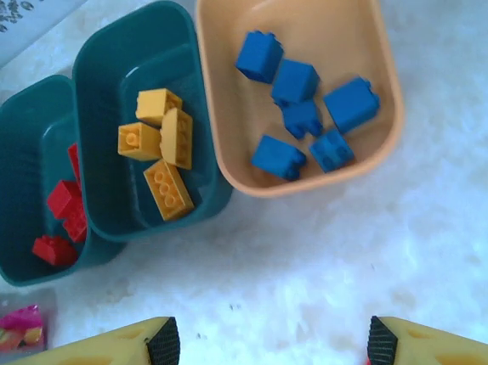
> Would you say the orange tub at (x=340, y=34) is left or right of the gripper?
right
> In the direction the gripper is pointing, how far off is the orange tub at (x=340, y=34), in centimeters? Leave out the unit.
31.3
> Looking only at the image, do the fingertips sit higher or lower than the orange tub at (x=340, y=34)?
lower
